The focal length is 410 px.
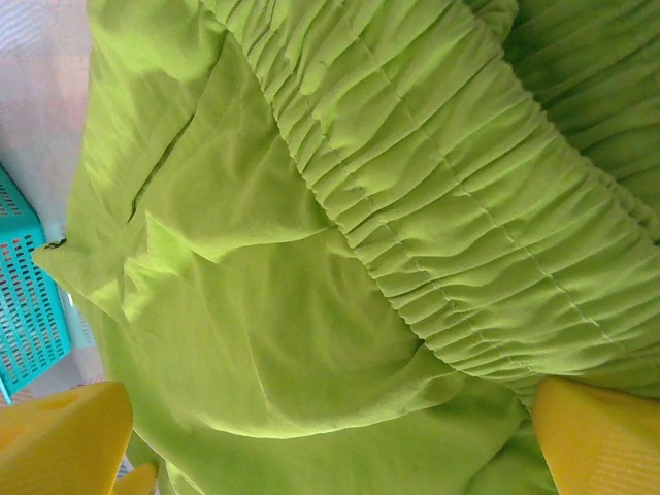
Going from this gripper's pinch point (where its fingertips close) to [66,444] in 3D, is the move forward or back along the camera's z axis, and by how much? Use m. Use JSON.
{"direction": "back", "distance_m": 0.020}

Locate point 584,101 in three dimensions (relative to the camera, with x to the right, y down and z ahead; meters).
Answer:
(0.053, -0.030, 0.082)

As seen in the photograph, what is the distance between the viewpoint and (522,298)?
79 mm

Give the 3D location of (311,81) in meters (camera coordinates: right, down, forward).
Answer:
(-0.003, -0.036, 0.087)

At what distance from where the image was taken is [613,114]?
3.15 inches

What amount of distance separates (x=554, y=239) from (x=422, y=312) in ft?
0.103

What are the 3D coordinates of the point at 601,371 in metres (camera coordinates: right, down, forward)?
(0.054, 0.024, 0.079)

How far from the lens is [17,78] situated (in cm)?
38.1

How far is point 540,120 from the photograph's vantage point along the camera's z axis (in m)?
0.069

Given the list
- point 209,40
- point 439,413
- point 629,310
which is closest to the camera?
point 629,310

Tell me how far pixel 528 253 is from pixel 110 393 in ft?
0.299

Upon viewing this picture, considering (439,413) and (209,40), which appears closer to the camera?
(439,413)

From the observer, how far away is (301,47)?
8.6 centimetres

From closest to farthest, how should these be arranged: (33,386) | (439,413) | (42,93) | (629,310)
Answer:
(629,310) → (439,413) → (42,93) → (33,386)

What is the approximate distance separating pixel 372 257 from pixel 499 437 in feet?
0.202

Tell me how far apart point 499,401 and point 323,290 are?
0.058 meters

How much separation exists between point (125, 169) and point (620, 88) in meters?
0.225

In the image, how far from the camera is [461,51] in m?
0.070

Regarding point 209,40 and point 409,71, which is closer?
point 409,71

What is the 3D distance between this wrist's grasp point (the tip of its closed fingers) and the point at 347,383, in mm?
26

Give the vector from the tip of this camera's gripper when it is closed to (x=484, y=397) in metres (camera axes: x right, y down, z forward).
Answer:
(0.042, 0.005, 0.017)

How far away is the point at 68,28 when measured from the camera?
0.257m

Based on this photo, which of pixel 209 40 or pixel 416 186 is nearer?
pixel 416 186

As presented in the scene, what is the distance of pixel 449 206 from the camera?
0.079 meters

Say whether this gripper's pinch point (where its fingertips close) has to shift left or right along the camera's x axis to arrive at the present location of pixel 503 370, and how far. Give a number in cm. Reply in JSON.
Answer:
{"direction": "right", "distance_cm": 3.9}

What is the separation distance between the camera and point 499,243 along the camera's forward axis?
3.06 inches

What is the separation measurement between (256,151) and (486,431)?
106 millimetres
